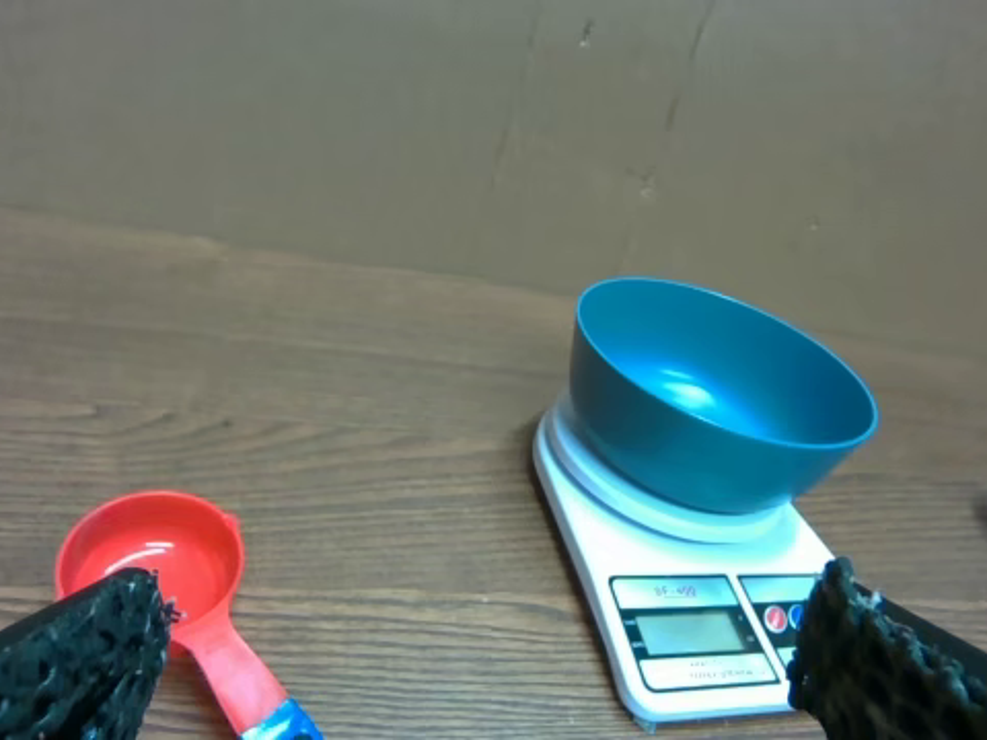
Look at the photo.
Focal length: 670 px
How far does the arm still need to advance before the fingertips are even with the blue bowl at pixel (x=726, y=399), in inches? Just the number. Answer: 12.1
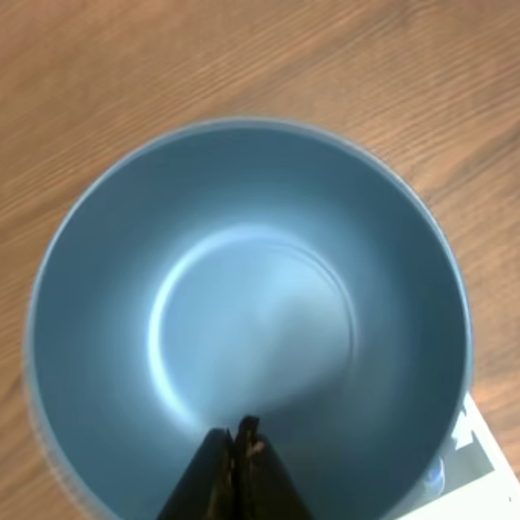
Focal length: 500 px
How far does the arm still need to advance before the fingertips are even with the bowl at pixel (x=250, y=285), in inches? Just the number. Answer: 6.1
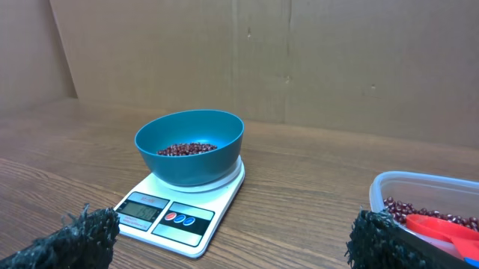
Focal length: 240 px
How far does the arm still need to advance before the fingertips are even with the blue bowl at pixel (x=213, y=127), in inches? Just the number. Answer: 13.5
